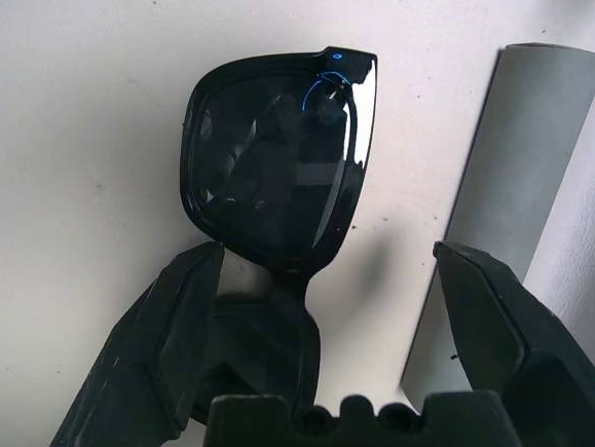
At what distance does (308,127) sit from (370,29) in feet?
0.126

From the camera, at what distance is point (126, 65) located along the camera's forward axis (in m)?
0.104

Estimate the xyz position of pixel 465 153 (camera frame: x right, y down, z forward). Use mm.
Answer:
(64, -27, 156)

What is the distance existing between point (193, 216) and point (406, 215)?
0.081 metres

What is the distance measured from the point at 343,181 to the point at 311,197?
0.011 metres

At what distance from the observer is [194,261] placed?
4.21 inches

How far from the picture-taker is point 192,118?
0.378 ft

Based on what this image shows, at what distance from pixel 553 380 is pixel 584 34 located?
0.470 ft

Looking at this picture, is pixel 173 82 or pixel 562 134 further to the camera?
pixel 562 134

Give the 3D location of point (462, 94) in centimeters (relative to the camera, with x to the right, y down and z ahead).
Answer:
(5.9, -4.7, 14.6)

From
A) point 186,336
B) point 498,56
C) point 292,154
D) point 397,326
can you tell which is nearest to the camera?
point 186,336

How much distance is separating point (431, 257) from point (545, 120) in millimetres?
65

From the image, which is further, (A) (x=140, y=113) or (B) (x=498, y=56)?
(B) (x=498, y=56)

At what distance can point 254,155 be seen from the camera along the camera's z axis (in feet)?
0.389

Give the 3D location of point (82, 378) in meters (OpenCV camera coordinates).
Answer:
(-0.073, 0.053, 0.134)

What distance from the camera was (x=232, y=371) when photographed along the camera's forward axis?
13.9 centimetres

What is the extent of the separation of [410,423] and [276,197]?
75mm

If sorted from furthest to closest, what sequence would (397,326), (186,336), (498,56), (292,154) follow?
(397,326)
(498,56)
(292,154)
(186,336)

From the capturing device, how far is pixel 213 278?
4.46 inches

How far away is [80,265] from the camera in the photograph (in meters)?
0.120

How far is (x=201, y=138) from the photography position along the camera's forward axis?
0.117 meters

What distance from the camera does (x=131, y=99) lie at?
10.8cm

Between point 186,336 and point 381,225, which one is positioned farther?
point 381,225
